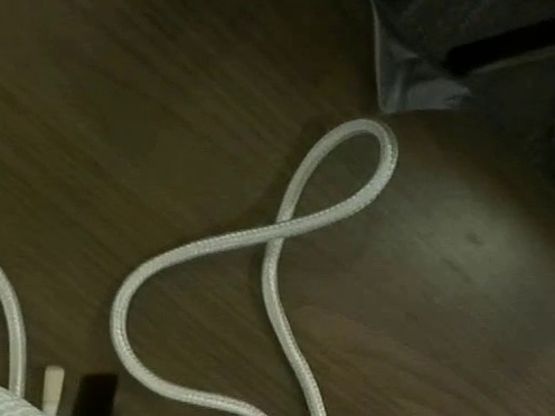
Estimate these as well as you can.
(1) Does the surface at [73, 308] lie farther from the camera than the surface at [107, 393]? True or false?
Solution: true
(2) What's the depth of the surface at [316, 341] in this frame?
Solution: ~34.4 cm
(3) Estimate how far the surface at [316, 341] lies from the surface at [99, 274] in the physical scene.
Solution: ~9.5 cm
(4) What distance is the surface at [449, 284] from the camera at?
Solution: ~35.6 cm
